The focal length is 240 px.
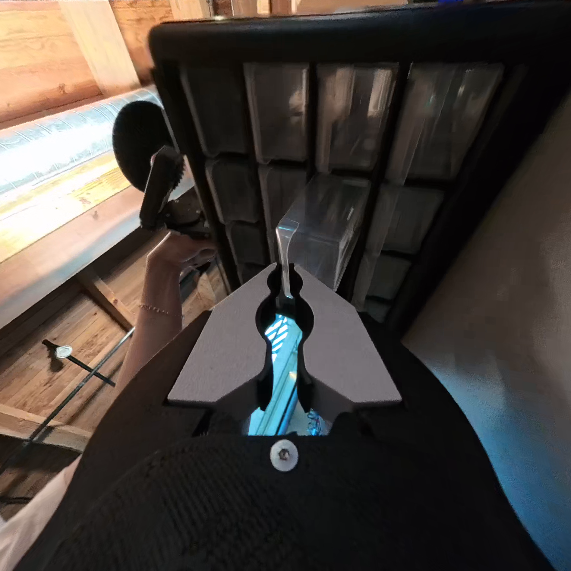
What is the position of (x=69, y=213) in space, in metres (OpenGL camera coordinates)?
(-1.572, 0.521, -1.759)

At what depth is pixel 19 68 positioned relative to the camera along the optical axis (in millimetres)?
1721

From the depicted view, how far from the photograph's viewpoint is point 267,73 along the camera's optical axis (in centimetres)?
13.9

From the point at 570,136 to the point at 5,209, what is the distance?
2.293m

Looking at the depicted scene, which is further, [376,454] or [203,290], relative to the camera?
[203,290]

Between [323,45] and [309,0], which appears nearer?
[323,45]

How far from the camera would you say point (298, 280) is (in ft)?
0.385

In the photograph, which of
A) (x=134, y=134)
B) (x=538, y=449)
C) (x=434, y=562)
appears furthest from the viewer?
(x=134, y=134)

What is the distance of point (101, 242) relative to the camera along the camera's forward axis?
185.8 cm

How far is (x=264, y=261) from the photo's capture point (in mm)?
268

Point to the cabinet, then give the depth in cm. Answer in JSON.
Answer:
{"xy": [311, 38], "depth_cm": 11.6}

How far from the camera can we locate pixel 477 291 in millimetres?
121

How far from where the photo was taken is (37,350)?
229.7 centimetres

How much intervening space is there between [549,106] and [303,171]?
0.123m

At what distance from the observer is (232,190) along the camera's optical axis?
210mm

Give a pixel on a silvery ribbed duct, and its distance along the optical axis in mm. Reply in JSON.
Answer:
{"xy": [70, 138], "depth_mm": 1469}

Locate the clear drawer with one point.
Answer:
[321, 229]

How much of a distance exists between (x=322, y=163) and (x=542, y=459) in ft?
0.532

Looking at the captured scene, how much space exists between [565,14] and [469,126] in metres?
0.040

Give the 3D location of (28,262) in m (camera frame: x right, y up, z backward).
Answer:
(-1.648, 0.147, -1.548)
